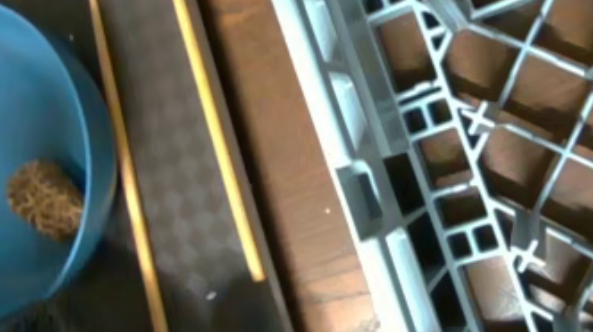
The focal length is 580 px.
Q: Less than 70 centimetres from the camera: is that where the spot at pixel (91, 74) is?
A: Yes.
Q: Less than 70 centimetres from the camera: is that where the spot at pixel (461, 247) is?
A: Yes.
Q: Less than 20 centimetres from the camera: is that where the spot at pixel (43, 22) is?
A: No.
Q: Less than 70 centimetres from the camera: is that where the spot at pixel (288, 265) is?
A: Yes.
